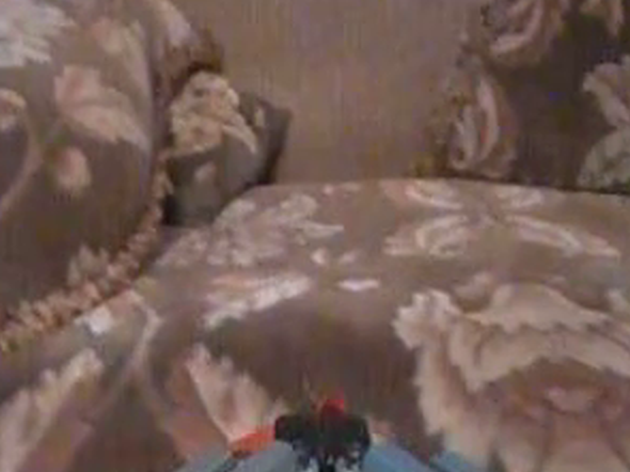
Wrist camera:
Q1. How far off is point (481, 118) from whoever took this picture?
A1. about 108.9 centimeters

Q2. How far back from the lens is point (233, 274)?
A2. about 77.2 centimeters

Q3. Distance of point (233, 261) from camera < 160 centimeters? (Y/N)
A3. Y

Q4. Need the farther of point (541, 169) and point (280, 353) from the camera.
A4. point (541, 169)

